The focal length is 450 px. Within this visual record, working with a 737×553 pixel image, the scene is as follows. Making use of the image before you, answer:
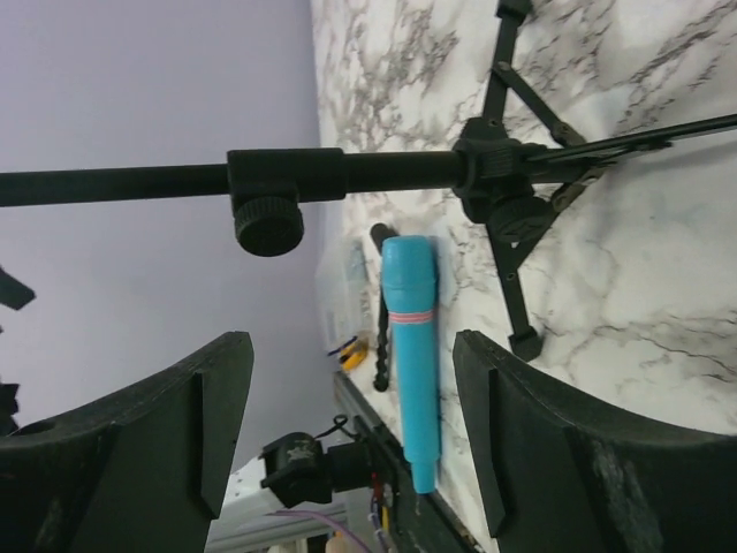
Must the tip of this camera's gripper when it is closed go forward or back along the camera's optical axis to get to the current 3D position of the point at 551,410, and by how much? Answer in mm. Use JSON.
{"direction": "back", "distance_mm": 71}

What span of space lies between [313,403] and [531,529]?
868mm

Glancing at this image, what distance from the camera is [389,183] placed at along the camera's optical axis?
164mm

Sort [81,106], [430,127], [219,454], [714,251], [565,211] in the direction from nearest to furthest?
[219,454] < [714,251] < [565,211] < [430,127] < [81,106]

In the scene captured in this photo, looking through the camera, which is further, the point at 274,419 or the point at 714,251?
the point at 274,419

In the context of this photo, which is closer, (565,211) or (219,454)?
(219,454)

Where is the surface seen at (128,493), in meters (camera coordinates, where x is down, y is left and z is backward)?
(0.033, 0.038, -0.070)

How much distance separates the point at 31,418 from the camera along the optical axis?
77.8 cm

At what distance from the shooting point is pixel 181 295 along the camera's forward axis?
829 mm

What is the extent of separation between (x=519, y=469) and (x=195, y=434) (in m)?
0.066

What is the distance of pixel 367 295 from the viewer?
60.0 cm

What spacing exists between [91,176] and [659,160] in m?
0.198

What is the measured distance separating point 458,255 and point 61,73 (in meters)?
0.795

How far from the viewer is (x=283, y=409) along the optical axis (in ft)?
2.937

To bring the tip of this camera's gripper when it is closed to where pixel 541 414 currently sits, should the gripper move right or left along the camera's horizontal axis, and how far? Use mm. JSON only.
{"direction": "right", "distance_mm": 35}

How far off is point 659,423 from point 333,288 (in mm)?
586

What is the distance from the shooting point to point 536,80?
235 mm

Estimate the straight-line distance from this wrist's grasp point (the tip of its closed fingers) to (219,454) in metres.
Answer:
0.055

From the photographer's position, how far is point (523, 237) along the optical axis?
173 mm

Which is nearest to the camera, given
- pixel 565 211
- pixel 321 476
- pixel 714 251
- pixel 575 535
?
pixel 575 535

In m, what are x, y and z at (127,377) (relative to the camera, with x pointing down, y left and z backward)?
(0.178, 0.444, -0.814)

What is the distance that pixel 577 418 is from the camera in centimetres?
7.3

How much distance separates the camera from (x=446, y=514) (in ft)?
1.330

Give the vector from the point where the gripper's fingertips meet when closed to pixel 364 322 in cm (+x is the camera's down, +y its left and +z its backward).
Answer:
(3.8, 0.3, -45.7)

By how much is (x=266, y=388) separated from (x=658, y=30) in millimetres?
839

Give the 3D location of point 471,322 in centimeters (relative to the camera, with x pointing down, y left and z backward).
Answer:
(3.1, -7.3, -32.9)

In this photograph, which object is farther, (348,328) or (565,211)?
(348,328)
